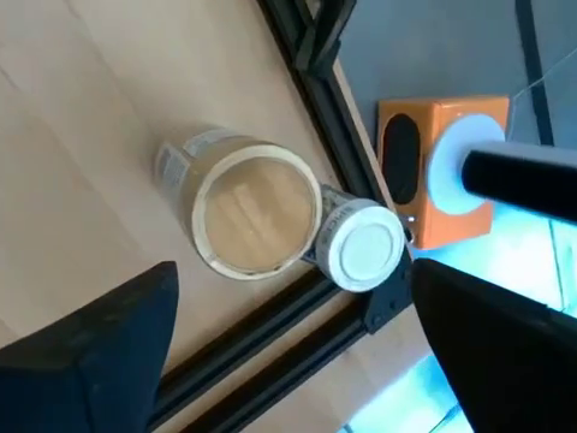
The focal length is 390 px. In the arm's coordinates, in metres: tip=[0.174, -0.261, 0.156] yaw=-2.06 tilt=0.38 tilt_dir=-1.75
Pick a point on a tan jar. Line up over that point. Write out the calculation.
Tan jar: pixel (254, 217)
Spot straight below the gripper: (224, 222)
Gap right in the picture ≈ 0.014 m
Gap up in the picture ≈ 0.001 m
Picture right, in the arm's axes = (cos(yaw), sin(yaw)) = (cos(-2.06), sin(-2.06)) = (-0.470, -0.883)
Picture up, in the arm's axes = (-sin(yaw), cos(yaw)) = (0.883, -0.470)
Move = gap right · picture right + gap up · picture up = 0.014 · (-0.470, -0.883) + 0.001 · (0.883, -0.470) = (-0.006, -0.013) m
New position = tip + move = (0.174, -0.261) + (-0.006, -0.013) = (0.168, -0.274) m
Distance to move = √((-0.006)² + (-0.013)²) = 0.014 m
Lined up before the move (within 0.02 m)? 0.014 < 0.02, so yes
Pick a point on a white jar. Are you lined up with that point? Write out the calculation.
White jar: pixel (363, 245)
Spot straight below the gripper: (224, 222)
Gap right in the picture ≈ 0.069 m
Gap up in the picture ≈ -0.017 m
Picture right, in the arm's axes = (cos(yaw), sin(yaw)) = (cos(-2.06), sin(-2.06)) = (-0.470, -0.883)
Picture up, in the arm's axes = (-sin(yaw), cos(yaw)) = (0.883, -0.470)
Move = gap right · picture right + gap up · picture up = 0.069 · (-0.470, -0.883) + (-0.017) · (0.883, -0.470) = (-0.047, -0.053) m
New position = tip + move = (0.174, -0.261) + (-0.047, -0.053) = (0.127, -0.314) m
Distance to move = √((-0.047)² + (-0.053)²) = 0.071 m
Lined up (within 0.02 m)? 0.071 ≥ 0.02, so no
